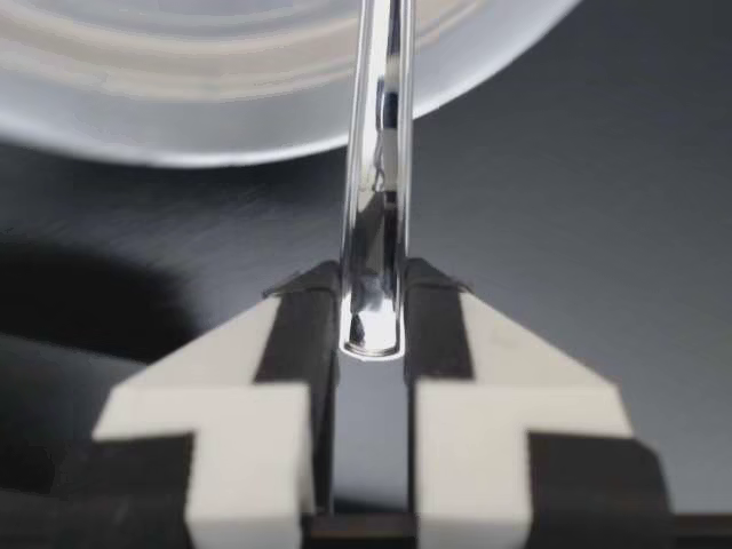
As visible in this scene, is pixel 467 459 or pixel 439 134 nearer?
pixel 467 459

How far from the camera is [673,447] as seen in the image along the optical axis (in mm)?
263

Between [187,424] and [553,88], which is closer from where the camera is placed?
[187,424]

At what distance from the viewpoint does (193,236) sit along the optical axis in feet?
0.614

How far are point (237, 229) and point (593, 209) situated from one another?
0.348 feet

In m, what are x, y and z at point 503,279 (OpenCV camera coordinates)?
(0.042, -0.002, 0.218)

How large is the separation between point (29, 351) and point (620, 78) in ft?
0.580

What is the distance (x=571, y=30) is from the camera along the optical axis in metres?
0.197

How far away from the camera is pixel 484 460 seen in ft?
0.204

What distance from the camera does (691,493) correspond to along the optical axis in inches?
10.77

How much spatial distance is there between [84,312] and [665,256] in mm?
175

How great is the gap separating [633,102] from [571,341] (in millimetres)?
75

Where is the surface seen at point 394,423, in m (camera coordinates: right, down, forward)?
(0.010, 0.043, 0.224)

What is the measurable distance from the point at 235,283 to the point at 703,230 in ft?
0.490

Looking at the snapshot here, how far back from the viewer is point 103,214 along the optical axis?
0.179 metres

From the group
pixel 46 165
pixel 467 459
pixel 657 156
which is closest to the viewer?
pixel 467 459

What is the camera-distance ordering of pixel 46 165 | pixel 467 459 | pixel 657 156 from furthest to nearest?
1. pixel 657 156
2. pixel 46 165
3. pixel 467 459

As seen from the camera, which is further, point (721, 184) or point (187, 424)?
point (721, 184)

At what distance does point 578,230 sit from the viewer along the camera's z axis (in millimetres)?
219

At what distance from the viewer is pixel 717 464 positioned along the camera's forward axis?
0.892 ft

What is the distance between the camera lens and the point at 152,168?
0.179 metres

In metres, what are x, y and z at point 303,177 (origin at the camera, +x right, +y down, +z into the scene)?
(-0.015, -0.028, 0.190)

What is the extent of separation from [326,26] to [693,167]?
12.3 cm
